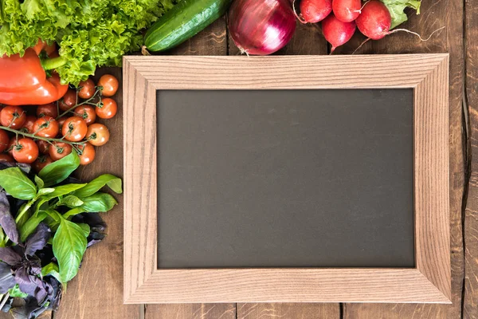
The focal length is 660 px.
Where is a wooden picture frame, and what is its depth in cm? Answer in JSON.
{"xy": [290, 279], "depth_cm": 76.5}
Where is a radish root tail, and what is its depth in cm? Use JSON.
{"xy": [417, 33], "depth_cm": 76.9}
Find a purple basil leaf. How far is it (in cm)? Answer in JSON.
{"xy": [37, 239], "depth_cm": 74.2}
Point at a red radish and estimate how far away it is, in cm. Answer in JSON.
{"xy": [337, 31], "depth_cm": 75.4}
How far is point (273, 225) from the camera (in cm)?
77.0
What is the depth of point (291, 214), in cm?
76.9
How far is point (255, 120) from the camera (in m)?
0.77
